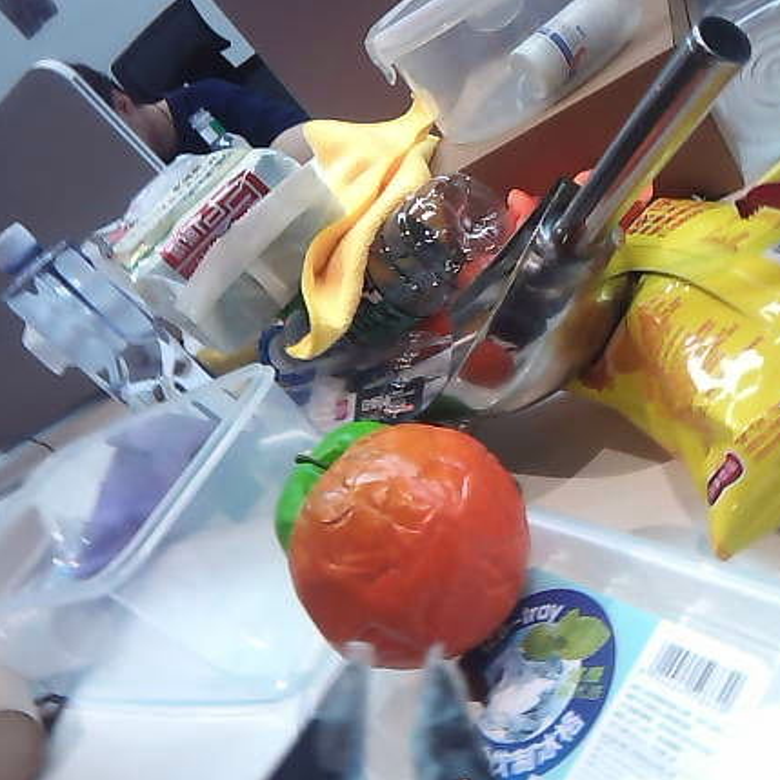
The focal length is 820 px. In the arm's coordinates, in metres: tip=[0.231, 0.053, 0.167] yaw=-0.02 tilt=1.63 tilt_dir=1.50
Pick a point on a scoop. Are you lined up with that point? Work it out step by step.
Scoop: pixel (544, 306)
Where the gripper would land if lowered vertically: below the image
Error right in the image ≈ -0.005 m
Error up in the image ≈ 0.216 m
Image right, in the arm's axes = (cos(yaw), sin(yaw)) = (cos(-0.02), sin(-0.02)) = (1.000, -0.020)
Image up, in the arm's axes = (-sin(yaw), cos(yaw)) = (0.020, 1.000)
Move = error right × image right + error up × image up = -0.005 × (1.000, -0.020) + 0.216 × (0.020, 1.000) = (-0.001, 0.216) m
New position = tip + move = (0.231, 0.053) + (-0.001, 0.216) = (0.230, 0.269) m
Length of the move = √((-0.001)² + 0.216²) = 0.216 m
Lined up (within 0.02 m)? 0.216 ≥ 0.02, so no
